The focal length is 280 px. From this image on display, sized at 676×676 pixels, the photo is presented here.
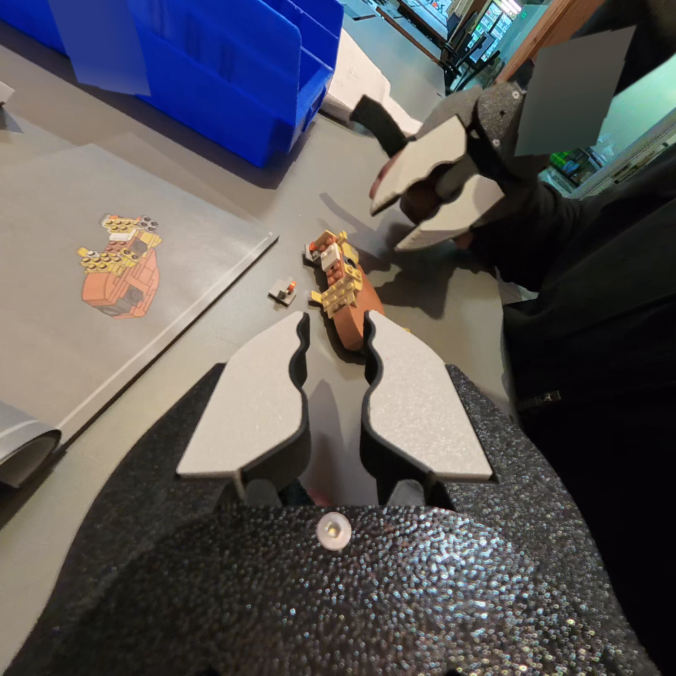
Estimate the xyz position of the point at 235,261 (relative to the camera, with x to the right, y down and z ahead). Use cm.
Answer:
(-7.0, -5.2, 19.3)

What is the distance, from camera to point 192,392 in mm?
82

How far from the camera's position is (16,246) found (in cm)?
13.6

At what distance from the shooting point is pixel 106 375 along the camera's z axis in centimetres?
12.6

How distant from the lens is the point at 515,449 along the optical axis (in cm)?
6.7

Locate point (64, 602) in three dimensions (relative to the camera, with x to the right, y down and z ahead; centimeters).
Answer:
(-4.2, 4.1, 4.4)

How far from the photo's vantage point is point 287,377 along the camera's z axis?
87mm

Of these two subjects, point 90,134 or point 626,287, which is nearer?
point 90,134

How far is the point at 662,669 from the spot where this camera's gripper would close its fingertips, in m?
0.27

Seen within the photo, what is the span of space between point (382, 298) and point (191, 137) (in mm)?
214

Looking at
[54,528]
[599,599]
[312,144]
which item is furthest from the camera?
[312,144]

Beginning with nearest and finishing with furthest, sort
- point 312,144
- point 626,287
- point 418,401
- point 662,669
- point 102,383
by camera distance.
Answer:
point 418,401 → point 102,383 → point 662,669 → point 626,287 → point 312,144

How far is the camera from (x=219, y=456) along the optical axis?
0.213ft

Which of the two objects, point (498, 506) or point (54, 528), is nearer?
point (498, 506)

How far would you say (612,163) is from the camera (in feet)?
7.31

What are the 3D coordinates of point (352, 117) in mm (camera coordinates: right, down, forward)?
(12, -187, 241)

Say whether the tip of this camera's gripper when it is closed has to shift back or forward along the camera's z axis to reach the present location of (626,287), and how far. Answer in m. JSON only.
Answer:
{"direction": "forward", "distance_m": 0.079}

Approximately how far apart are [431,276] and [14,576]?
33.4 centimetres

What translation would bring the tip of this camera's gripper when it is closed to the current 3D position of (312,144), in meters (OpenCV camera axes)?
(-0.030, -0.218, 0.193)

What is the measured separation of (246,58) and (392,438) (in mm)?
266

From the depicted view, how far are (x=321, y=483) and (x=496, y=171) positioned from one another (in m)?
0.25

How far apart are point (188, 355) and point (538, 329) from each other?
308 mm

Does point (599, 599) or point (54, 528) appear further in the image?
point (54, 528)

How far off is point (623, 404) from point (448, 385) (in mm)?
199

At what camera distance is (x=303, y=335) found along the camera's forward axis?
118 millimetres

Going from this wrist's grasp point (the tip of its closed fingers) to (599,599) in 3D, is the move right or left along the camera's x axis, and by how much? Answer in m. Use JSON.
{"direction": "right", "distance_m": 0.042}

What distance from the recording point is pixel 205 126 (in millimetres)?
241
